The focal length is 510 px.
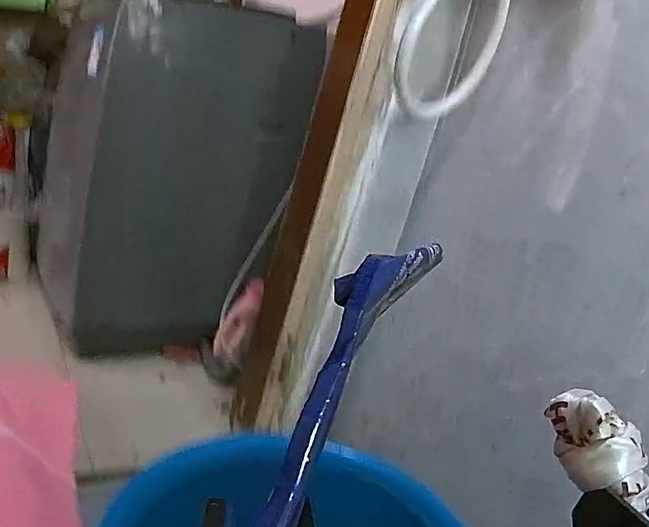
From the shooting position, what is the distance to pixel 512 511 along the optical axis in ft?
2.118

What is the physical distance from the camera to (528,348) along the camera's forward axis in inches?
26.53

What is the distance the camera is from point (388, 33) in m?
0.762

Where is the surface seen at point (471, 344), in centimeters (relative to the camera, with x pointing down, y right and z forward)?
(11.6, 22.9, 75.9)

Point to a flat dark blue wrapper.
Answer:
(330, 396)

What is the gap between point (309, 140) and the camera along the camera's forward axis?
0.901 metres

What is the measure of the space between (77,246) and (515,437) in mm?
918

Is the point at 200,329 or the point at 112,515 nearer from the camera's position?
the point at 112,515

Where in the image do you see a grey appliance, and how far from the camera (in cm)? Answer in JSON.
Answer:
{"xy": [183, 175], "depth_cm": 105.0}

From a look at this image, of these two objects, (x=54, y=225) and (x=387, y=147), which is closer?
(x=387, y=147)

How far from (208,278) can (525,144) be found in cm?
78.5

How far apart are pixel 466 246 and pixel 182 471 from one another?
1.926 feet

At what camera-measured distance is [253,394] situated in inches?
39.39

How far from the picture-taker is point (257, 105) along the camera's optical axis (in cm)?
109.0

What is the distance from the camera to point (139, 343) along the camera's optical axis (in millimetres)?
1149

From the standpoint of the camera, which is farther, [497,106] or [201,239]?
[201,239]

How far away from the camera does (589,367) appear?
592 millimetres

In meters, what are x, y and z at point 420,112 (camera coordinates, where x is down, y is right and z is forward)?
(-0.225, 0.143, 0.715)

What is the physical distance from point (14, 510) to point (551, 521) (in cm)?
67.4
